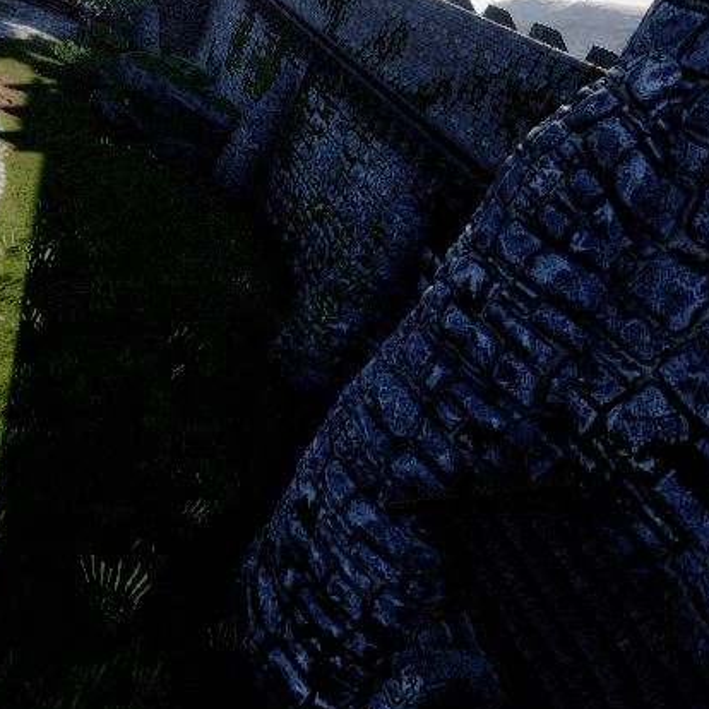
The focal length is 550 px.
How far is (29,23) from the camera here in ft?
104

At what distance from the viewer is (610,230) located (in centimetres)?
560

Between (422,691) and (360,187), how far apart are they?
1402 cm

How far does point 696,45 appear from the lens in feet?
17.1

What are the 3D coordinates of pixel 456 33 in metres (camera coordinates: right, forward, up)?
(2.55, 13.20, 7.85)

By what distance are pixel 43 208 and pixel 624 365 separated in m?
17.8

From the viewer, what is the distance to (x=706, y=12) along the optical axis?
5.18 m

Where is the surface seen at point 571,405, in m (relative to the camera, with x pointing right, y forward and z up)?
(2.43, 5.93, -0.57)

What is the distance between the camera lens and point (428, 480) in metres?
7.00

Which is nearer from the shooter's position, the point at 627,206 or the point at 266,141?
the point at 627,206

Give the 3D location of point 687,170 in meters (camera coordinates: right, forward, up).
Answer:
(3.28, 5.14, 1.80)

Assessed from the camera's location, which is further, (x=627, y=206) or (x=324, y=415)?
(x=324, y=415)

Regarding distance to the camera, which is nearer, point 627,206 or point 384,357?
point 627,206

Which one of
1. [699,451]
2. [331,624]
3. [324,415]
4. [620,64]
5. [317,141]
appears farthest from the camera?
[317,141]

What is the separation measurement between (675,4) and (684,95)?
108cm

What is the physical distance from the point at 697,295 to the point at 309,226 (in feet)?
54.7

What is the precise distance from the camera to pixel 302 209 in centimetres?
2108

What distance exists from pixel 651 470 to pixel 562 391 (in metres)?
1.29

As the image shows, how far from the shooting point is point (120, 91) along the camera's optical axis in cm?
2625

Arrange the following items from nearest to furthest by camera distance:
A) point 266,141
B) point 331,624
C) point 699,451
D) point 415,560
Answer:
point 699,451, point 415,560, point 331,624, point 266,141

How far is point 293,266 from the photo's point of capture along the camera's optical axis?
69.0 feet

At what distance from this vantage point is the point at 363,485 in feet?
25.2

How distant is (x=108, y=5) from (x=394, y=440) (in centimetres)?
4255
